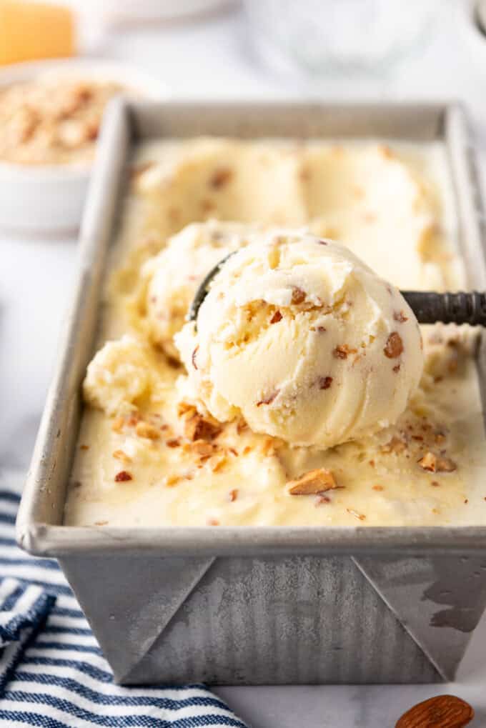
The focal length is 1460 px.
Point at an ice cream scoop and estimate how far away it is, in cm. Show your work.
Position in the image: (301, 342)
Opposite edges: (188, 322), (419, 373)
Span in the image = √((419 - 188)² + (373 - 322)²) = 237 px
Actual span ≈ 5.8 cm
Depth = focal length · actual span / span in the image = 1460 · 5.8 / 237 = 35.7 cm
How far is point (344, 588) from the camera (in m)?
0.34
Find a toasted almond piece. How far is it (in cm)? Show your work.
Position in the image: (312, 483)
Opposite edges: (287, 489), (334, 477)
Span in the image = √((334 - 287)² + (489 - 477)²) = 49 px
Actual span ≈ 1.2 cm
Depth = focal length · actual span / span in the image = 1460 · 1.2 / 49 = 35.8 cm
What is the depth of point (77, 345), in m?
0.38
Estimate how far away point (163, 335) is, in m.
0.41
